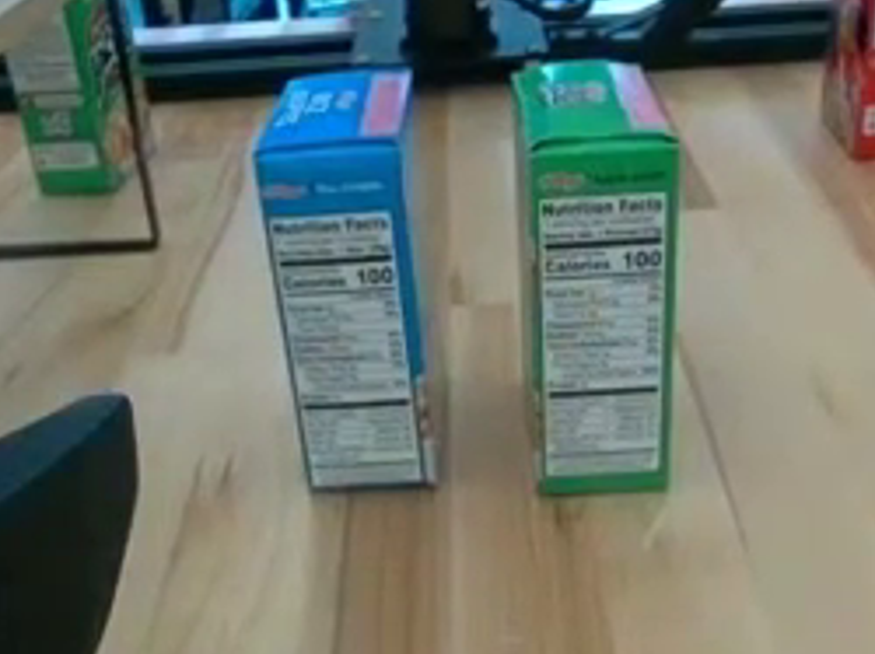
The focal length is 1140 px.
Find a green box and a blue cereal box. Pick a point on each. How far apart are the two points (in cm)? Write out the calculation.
Green box: at (596, 162), depth ≈ 32.5 cm
Blue cereal box: at (330, 145), depth ≈ 33.7 cm
Difference in the image plane ≈ 7.7 cm
Depth difference = 33.7 - 32.5 = 1.2 cm
Straight-line distance = √(difference in the image plane² + depth difference²) = √(7.7² + 1.2²) = 7.8 cm
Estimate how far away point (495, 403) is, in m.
0.437
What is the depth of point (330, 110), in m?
0.360
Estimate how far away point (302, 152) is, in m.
0.336
